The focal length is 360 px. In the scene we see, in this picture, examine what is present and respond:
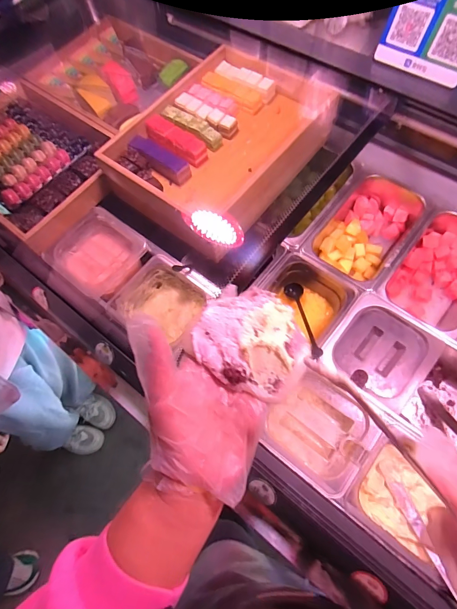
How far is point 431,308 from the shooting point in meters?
0.732

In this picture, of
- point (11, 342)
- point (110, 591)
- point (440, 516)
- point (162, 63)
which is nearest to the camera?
point (440, 516)

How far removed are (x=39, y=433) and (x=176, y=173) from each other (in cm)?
77.6

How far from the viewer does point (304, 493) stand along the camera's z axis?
52.9cm

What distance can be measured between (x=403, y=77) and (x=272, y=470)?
732 millimetres

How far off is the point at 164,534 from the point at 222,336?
16.3 cm

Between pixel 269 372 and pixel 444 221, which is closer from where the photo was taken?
pixel 269 372

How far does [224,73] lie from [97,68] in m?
0.369

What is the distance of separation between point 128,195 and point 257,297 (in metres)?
0.521

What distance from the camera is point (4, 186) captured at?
2.550 ft

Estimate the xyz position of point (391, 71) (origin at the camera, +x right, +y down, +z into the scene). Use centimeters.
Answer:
(30.6, -43.7, 66.7)

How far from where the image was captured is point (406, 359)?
61.0 centimetres

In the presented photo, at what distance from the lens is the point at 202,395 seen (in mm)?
302

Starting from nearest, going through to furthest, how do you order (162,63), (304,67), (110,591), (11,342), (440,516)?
(440,516), (110,591), (11,342), (304,67), (162,63)

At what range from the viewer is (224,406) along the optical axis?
307mm

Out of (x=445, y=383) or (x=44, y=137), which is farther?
(x=44, y=137)

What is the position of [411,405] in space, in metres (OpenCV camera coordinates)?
(0.348, 0.192, 0.675)

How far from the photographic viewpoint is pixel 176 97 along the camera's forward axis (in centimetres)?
77.0

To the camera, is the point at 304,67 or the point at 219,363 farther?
the point at 304,67

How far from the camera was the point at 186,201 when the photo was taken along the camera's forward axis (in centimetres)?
69.2

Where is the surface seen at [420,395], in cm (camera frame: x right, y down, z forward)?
(36.4, 17.2, 67.4)

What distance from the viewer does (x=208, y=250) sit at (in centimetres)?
68.7

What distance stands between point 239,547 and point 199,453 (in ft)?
1.653
